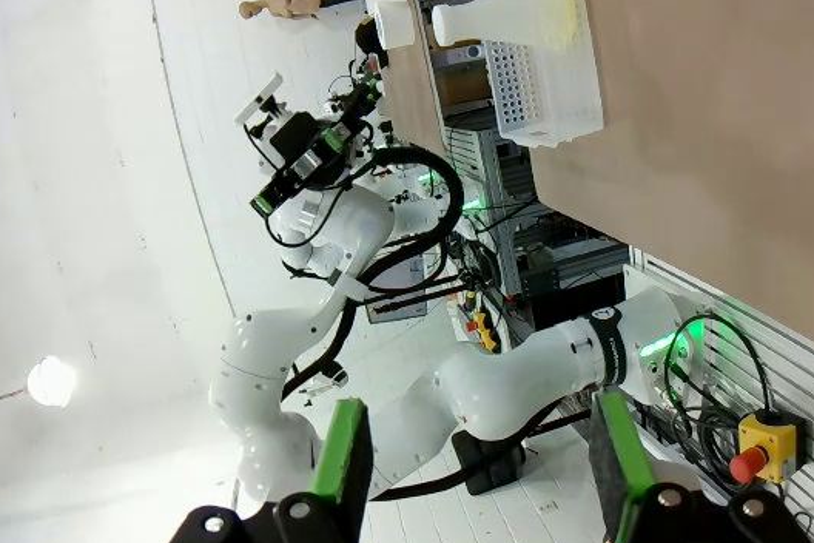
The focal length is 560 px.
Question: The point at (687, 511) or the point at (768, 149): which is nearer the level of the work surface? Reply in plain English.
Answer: It's the point at (768, 149).

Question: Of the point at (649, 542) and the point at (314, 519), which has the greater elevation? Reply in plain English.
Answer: The point at (314, 519) is higher.

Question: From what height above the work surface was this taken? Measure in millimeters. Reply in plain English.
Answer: The camera is at 339mm.

